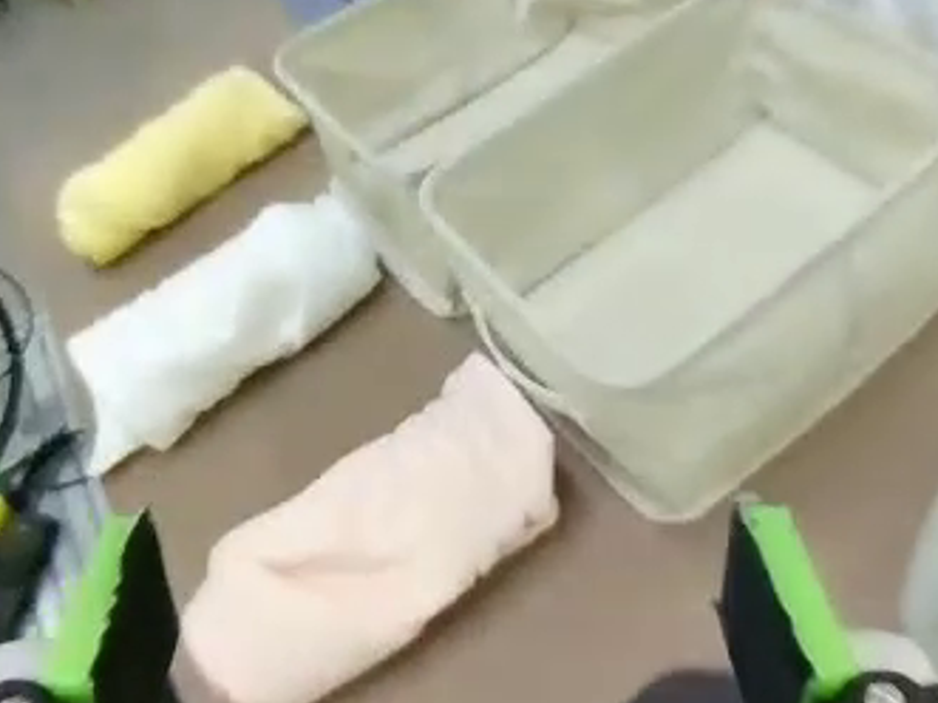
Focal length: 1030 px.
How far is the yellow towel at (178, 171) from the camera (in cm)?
93.9
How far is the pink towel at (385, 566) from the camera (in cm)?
56.0
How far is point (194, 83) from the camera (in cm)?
292.4
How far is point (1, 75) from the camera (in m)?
3.530
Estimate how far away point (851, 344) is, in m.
0.534
